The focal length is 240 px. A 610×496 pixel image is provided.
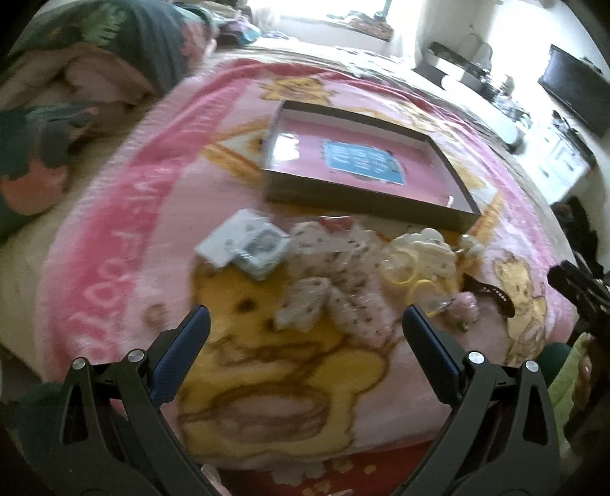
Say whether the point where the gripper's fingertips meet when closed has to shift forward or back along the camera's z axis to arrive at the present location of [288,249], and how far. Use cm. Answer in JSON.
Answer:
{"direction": "forward", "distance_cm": 5.2}

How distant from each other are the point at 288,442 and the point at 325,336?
100 millimetres

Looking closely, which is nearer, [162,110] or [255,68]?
[162,110]

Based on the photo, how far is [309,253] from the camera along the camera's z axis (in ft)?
0.60

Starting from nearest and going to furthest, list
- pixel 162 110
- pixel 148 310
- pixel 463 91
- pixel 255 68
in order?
pixel 148 310, pixel 162 110, pixel 255 68, pixel 463 91

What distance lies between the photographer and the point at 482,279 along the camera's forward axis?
0.800 feet

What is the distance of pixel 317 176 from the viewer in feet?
0.95

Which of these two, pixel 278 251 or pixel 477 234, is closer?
pixel 278 251

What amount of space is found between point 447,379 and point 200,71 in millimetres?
846

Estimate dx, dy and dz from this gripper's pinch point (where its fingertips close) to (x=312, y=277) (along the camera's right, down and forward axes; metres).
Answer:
(0.006, -0.009, 0.047)

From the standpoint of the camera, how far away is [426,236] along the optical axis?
8.73 inches

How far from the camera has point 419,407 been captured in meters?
0.16

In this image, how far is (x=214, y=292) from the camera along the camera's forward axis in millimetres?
181

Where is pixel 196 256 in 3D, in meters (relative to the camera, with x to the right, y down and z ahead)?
(-0.099, 0.012, 0.200)

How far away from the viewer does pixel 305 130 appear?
0.36m

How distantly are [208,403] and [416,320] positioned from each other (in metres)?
0.16

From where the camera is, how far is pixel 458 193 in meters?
0.31

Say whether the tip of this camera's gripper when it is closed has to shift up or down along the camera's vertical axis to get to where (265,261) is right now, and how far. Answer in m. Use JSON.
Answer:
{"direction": "up", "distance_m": 0.021}

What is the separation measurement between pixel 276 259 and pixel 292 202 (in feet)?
0.29

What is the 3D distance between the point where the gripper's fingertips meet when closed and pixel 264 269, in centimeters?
6.1

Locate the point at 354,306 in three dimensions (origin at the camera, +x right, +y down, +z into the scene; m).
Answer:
(0.040, 0.050, 0.180)

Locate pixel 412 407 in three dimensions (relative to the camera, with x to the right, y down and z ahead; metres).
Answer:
(0.101, 0.153, 0.163)

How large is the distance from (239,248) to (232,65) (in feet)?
2.07

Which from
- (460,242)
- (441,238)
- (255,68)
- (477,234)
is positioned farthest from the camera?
(255,68)

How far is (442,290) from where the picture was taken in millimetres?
194

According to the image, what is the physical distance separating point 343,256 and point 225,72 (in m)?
0.60

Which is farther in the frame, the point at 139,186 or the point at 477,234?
the point at 477,234
